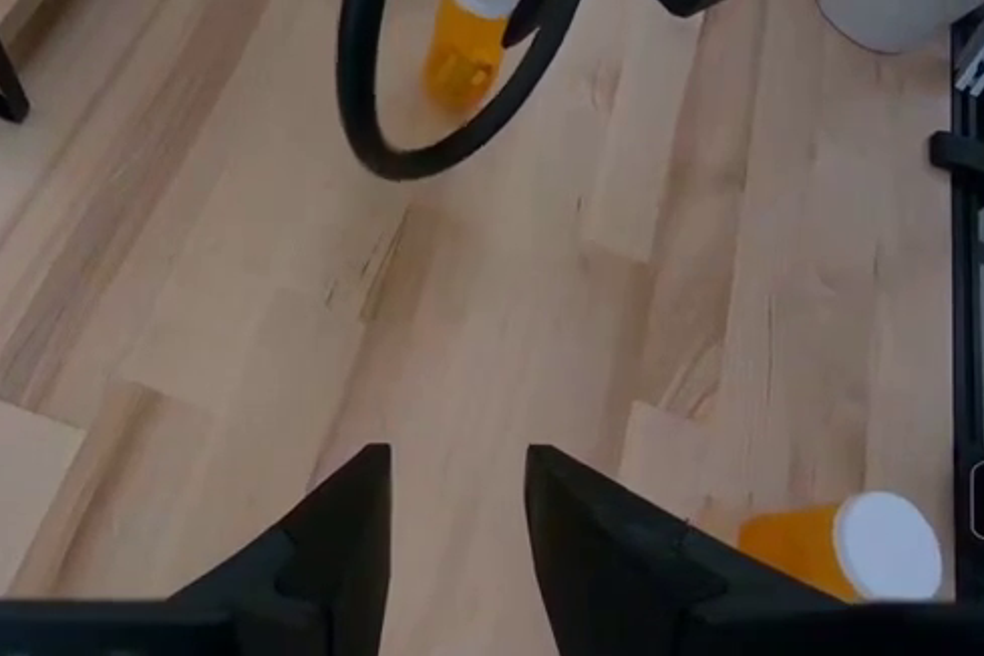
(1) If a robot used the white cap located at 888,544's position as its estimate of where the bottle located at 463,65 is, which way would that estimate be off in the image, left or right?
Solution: right
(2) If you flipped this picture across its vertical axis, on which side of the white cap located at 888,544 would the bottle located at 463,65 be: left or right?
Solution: right
